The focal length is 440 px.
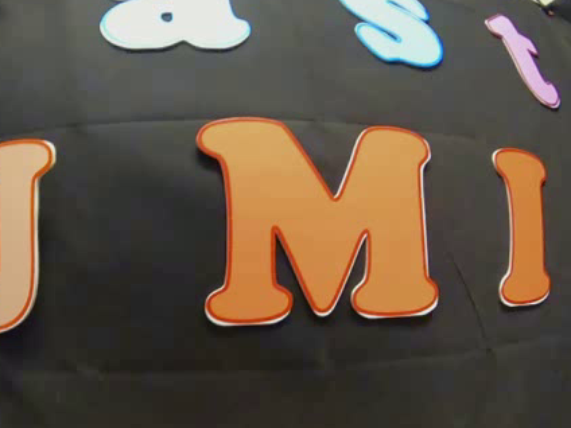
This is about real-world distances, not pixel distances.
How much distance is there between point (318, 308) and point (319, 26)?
22.28 inches

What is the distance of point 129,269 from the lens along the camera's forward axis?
0.579 m

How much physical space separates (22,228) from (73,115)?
0.213 m

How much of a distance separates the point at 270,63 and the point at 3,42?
17.36 inches

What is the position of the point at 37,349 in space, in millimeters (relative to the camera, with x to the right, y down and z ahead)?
(-355, 222, 519)

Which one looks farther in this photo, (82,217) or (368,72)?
(368,72)

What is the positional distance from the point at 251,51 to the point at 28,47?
0.362 meters

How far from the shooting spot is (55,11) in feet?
1.975

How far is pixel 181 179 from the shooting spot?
2.037 feet

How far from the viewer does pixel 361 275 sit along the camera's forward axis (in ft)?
2.259

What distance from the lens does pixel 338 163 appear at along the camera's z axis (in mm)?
713

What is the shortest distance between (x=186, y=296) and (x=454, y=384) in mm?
519

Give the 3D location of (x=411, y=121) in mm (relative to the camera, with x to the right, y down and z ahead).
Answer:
(242, -191, 750)

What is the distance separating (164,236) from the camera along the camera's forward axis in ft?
1.970

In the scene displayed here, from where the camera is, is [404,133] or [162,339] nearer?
[162,339]

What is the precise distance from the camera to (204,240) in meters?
0.620

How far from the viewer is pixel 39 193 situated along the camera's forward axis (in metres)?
0.548

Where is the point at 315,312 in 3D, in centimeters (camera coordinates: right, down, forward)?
(5.2, 16.8, 66.2)

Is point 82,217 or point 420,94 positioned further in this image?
point 420,94

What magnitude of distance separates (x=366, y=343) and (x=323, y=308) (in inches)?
4.53

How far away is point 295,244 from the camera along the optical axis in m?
0.655
